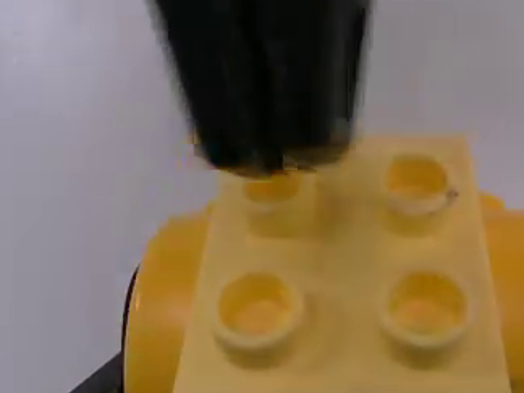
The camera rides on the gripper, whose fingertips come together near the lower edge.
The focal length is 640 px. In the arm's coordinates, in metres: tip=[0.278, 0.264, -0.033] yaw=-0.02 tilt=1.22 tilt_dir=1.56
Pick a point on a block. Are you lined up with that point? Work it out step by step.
Block: pixel (343, 350)
Where the gripper would land if it went straight down: (355, 383)
Error right in the picture ≈ -0.001 m
Error up in the picture ≈ -0.012 m (measured in the arm's xy plane; from this camera angle, the point appears above the landing spot)
Picture right, in the arm's axes = (cos(yaw), sin(yaw)) = (cos(-0.02), sin(-0.02)) = (1.000, -0.020)
Picture up, in the arm's axes = (-sin(yaw), cos(yaw)) = (0.020, 1.000)
Move = error right × picture right + error up × picture up = -0.001 × (1.000, -0.020) + (-0.012) × (0.020, 1.000) = (-0.001, -0.012) m
Target = tip + move = (0.278, 0.264) + (-0.001, -0.012) = (0.277, 0.252) m
Length of the move = √((-0.001)² + (-0.012)²) = 0.012 m
Lined up (within 0.02 m)? 0.012 < 0.02, so yes
